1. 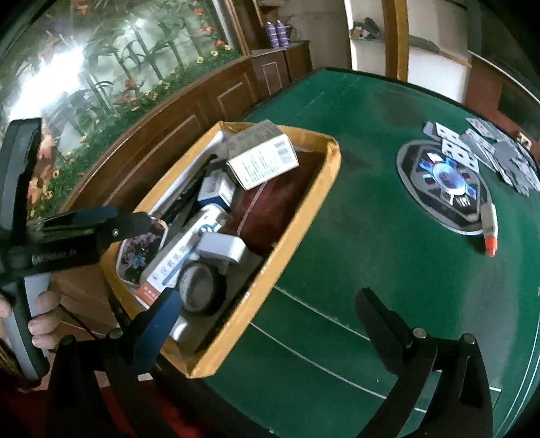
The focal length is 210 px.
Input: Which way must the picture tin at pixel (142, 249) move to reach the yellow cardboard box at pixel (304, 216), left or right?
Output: right
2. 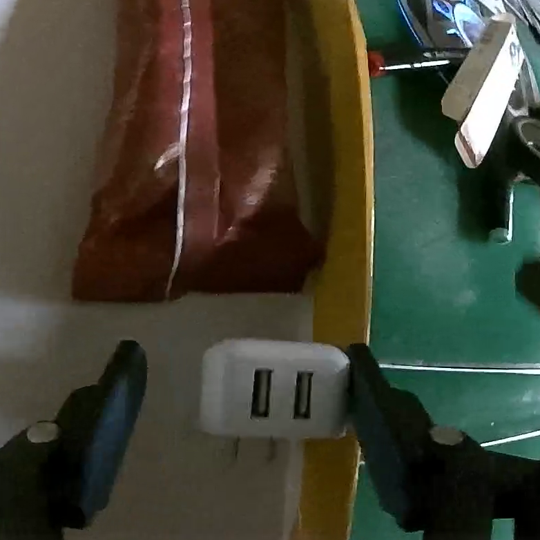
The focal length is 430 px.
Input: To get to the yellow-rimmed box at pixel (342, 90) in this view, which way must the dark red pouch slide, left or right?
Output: right
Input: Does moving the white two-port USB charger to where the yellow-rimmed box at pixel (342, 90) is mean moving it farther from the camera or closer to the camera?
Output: farther
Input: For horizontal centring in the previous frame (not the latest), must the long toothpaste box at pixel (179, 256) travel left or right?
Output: right
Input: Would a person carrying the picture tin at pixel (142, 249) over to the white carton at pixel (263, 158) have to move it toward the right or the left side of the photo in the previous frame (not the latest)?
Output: right
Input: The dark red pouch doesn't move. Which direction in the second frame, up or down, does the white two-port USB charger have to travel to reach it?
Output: up
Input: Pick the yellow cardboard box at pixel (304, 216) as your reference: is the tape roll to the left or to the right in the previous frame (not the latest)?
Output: left
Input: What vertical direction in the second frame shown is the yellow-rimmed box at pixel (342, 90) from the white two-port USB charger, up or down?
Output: up
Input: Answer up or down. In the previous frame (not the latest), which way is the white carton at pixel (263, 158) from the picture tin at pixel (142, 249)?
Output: up
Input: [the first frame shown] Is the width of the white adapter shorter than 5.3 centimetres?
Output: yes
